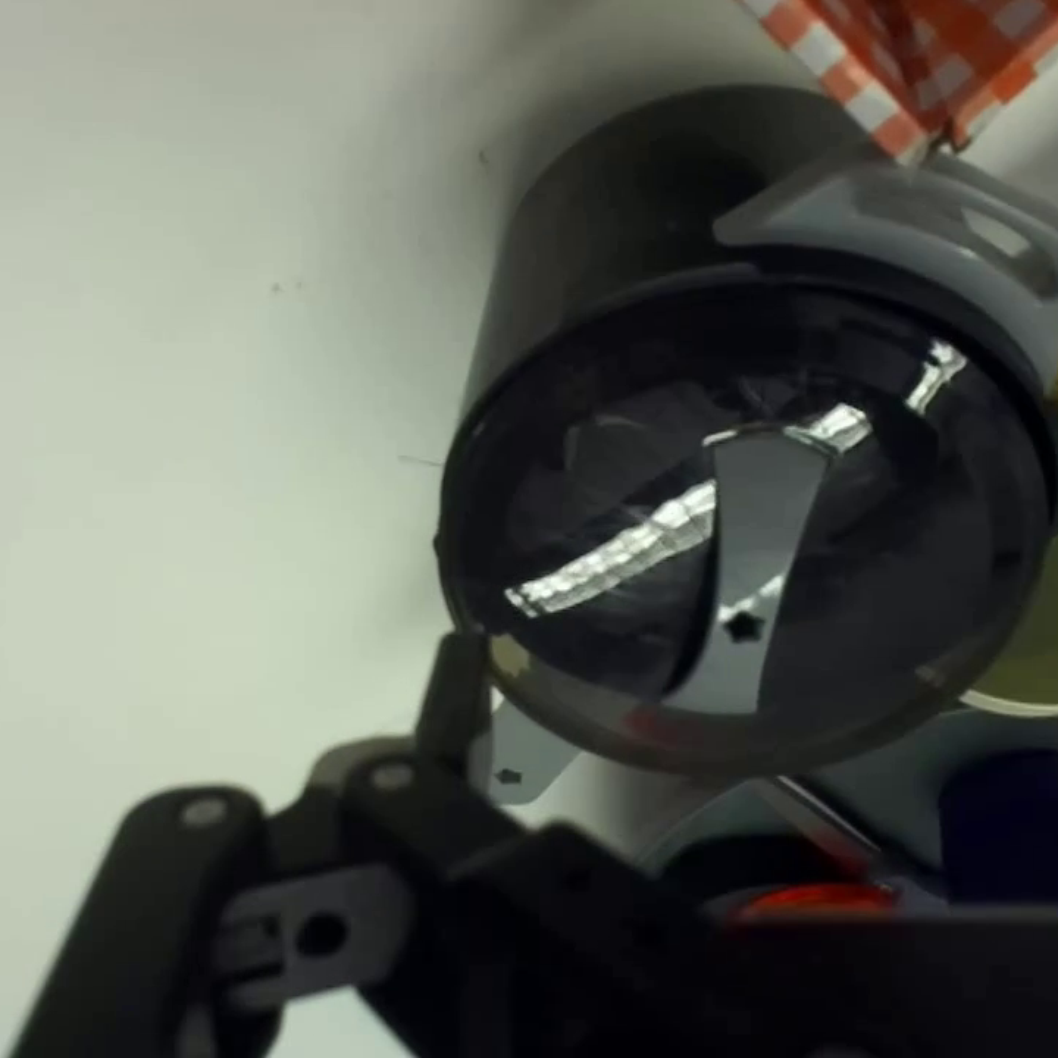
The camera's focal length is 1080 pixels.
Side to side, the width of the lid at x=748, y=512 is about 10.7 cm.
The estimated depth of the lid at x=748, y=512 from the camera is 17.9 cm.
